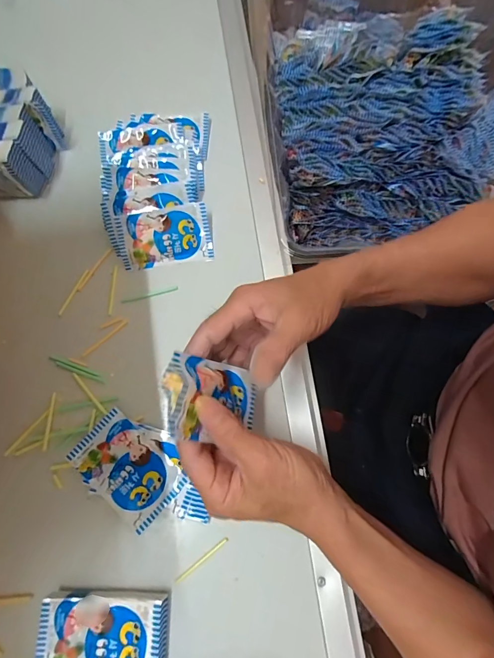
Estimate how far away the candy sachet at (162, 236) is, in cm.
41.1
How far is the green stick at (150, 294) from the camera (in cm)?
40.4
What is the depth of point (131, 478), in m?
0.343
